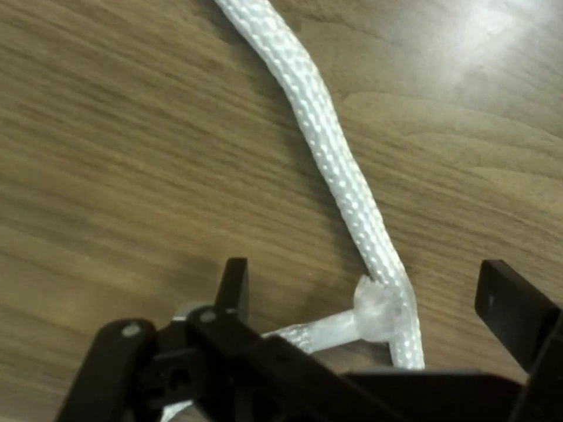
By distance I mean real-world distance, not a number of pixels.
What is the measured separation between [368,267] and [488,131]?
0.072 meters

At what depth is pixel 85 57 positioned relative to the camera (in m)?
0.142

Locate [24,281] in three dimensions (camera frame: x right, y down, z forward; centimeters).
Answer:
(-9.4, 2.6, 15.8)

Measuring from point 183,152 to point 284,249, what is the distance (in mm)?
54

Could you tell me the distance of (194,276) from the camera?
6.61 inches

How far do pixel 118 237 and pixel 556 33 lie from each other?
0.183 metres

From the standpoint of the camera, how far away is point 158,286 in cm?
16.7

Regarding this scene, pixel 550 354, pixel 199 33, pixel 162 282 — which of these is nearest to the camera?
pixel 550 354

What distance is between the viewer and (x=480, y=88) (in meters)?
0.166

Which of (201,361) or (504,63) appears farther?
(504,63)

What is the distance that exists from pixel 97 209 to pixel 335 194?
0.087 m

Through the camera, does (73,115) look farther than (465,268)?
No

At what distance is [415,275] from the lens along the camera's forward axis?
18.3 centimetres

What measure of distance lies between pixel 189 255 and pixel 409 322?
92 millimetres

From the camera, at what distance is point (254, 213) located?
0.541 feet

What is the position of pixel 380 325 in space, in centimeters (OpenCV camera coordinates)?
(3.7, 4.3, 16.0)

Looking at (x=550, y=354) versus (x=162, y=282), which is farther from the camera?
(x=162, y=282)

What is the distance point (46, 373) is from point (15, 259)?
0.048 metres

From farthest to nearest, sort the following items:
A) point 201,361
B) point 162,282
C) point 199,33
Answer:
point 162,282, point 199,33, point 201,361

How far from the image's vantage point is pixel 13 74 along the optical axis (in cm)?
14.0

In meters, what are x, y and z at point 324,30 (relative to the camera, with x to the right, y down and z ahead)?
(0.015, -0.064, 0.151)

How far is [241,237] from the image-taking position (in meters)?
0.167

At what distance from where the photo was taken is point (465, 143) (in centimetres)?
17.1
